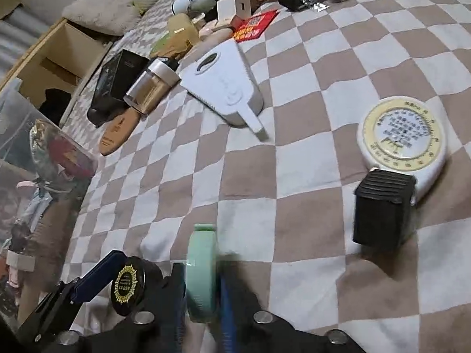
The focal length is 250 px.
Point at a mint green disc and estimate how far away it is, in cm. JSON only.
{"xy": [201, 273], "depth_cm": 10.4}
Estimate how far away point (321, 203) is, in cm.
11.8
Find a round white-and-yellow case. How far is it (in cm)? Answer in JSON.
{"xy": [402, 135], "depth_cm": 8.5}
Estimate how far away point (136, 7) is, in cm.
83.0
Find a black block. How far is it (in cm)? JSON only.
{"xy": [383, 206], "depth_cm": 7.4}
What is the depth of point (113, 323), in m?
0.191
